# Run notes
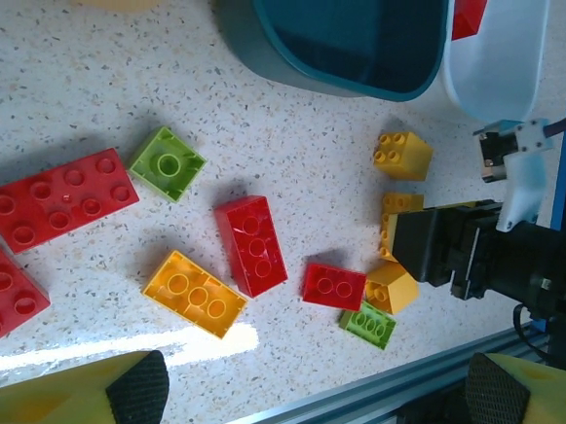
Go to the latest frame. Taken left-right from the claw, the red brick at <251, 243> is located four centimetres to the left.
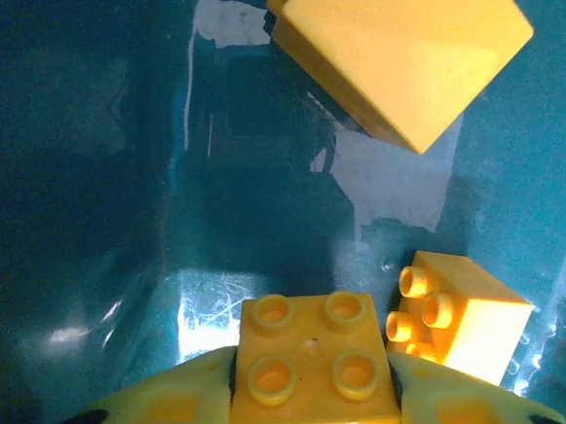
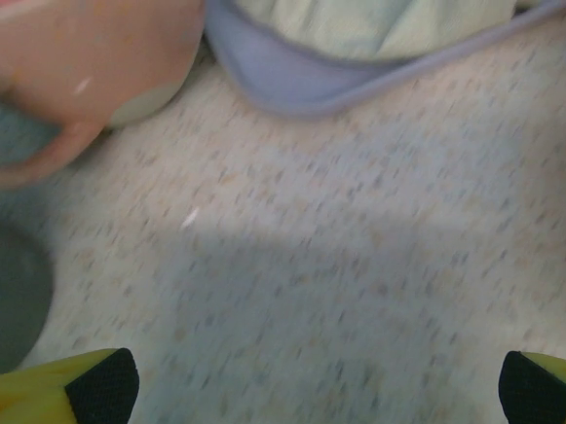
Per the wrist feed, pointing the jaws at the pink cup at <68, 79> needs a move up.
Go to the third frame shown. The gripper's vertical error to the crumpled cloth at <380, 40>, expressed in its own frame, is seven centimetres up.
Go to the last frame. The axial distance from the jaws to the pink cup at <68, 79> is seven centimetres.
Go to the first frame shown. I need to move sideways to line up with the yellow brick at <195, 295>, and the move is eight centimetres to the left.
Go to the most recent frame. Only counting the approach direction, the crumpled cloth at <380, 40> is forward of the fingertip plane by twelve centimetres.
